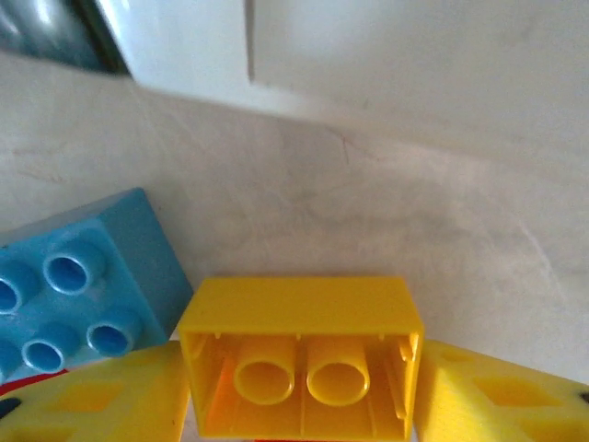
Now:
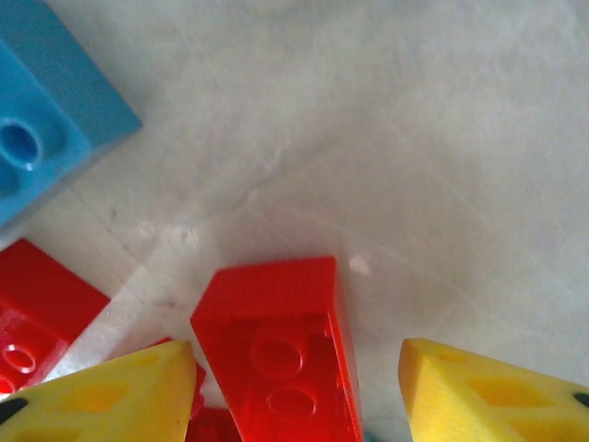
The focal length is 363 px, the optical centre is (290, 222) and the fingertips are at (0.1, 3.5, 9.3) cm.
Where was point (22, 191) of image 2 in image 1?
[84, 347]
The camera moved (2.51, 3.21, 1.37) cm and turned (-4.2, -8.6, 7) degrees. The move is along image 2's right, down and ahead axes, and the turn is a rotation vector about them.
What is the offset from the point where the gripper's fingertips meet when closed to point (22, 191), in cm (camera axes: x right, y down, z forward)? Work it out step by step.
Match in image 1: (84, 347)
Lens distortion: small
With the camera's turn undone = (84, 347) rotated by (4.2, 8.6, -7) degrees = (168, 330)
Parallax in x = 168 - 22 = 146 px
Pixels from centre = 168 - 290 = -122 px
Depth = (focal length * move right - pixels from centre * move ahead) / parallax = (363 * 2.51 - (-122) * 1.37) / 146 = (911.13 - (-167.14)) / 146 = 1078.27 / 146 = 7.4 cm
Right of the camera = (x - centre x) * depth / focal length = (22 - 290) * 7.4 / 363 = -5.5 cm
Down from the camera = (y - centre y) * depth / focal length = (191 - 222) * 7.4 / 363 = -0.6 cm
Offset = (right, down, depth) - fingertips = (-5.5, -0.6, 7.4) - (0.1, 3.5, 9.3) = (-5.6, -4.1, -1.9) cm
Would closing now pinch that exact spot? no
